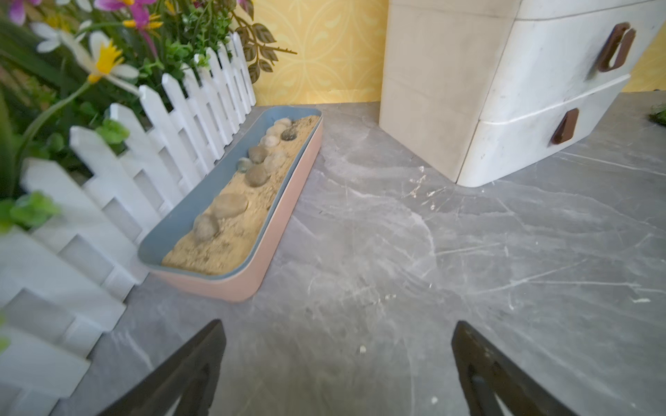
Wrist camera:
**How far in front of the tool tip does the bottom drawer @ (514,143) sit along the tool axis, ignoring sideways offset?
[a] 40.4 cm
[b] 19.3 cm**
[b]

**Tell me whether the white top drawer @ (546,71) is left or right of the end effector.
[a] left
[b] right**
[b]

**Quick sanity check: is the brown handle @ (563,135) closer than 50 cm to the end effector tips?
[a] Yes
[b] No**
[a]

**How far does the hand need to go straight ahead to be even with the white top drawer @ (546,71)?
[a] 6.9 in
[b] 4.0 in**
[a]

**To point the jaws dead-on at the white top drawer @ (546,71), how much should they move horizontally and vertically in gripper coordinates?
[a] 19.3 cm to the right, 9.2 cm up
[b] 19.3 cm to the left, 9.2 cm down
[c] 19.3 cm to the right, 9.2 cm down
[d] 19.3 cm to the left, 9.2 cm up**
[a]

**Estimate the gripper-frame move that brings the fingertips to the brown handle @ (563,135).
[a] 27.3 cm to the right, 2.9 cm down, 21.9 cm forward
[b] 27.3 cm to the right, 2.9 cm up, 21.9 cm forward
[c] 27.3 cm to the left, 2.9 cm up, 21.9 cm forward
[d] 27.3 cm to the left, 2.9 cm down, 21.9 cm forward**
[b]

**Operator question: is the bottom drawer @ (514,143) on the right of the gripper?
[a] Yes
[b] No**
[a]

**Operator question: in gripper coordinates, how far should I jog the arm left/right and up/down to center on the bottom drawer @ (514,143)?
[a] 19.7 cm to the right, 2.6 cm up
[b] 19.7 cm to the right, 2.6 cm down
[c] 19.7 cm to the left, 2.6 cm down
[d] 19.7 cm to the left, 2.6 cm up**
[a]

